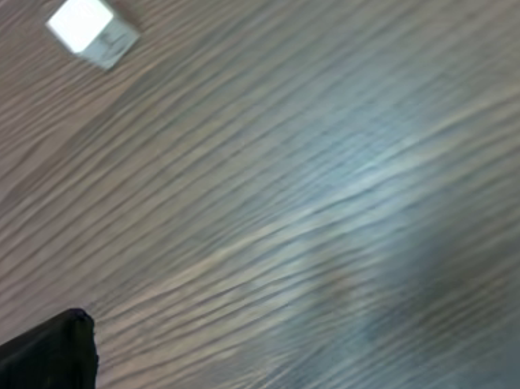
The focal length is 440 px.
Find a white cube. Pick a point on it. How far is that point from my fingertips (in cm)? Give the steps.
Where the fingertips would meet: pixel (326, 335), depth ≈ 9.5 cm
White cube: pixel (88, 25), depth ≈ 25.2 cm
Ahead = object depth − fingertip depth = 25.2 − 9.5 = 15.7 cm
Right of the fingertips ≈ -13.7 cm
Down from the fingertips ≈ -11.9 cm
Distance = √(ahead² + right² + down²) = √(15.7² + (-13.7)² + (-11.9)²) = 24.0 cm
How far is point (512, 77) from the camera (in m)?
0.24
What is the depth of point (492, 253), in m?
0.23
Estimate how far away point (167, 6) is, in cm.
27.8
